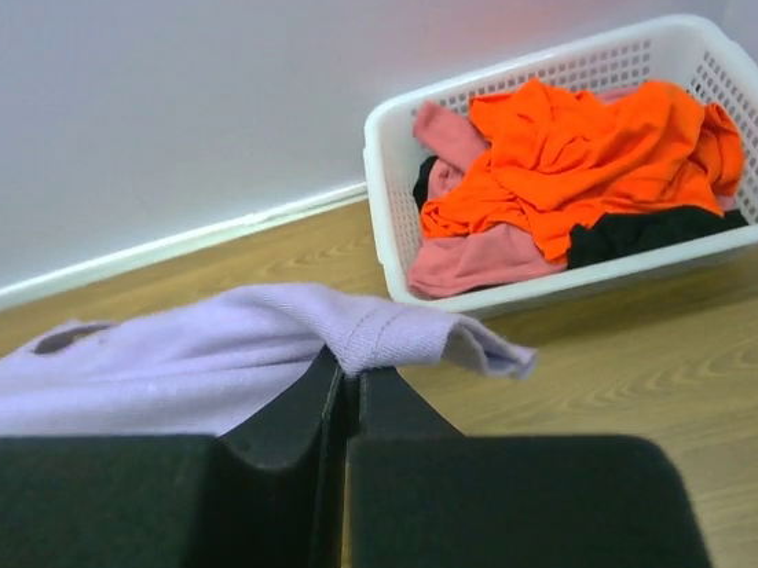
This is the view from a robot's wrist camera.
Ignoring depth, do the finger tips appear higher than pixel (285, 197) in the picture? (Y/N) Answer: N
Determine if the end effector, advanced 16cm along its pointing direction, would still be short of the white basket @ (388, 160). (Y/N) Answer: Y
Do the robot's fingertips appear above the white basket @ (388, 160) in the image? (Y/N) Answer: N
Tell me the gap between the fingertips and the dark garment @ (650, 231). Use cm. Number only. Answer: 35.8
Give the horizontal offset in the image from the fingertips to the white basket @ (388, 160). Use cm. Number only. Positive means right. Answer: 2.0
